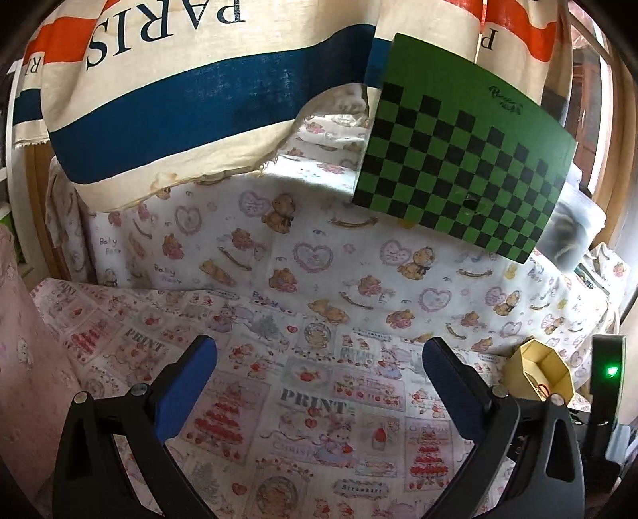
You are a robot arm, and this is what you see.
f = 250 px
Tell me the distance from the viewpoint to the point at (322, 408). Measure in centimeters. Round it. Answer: Estimated at 18 centimeters.
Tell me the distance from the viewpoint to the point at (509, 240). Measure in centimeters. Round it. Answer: Estimated at 16 centimeters.
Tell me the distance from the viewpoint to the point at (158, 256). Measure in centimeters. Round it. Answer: Estimated at 25 centimeters.
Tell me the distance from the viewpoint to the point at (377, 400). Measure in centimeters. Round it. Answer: Estimated at 19 centimeters.
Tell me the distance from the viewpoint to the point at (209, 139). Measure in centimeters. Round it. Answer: Estimated at 16 centimeters.
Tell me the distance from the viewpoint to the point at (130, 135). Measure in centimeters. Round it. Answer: Estimated at 12 centimeters.
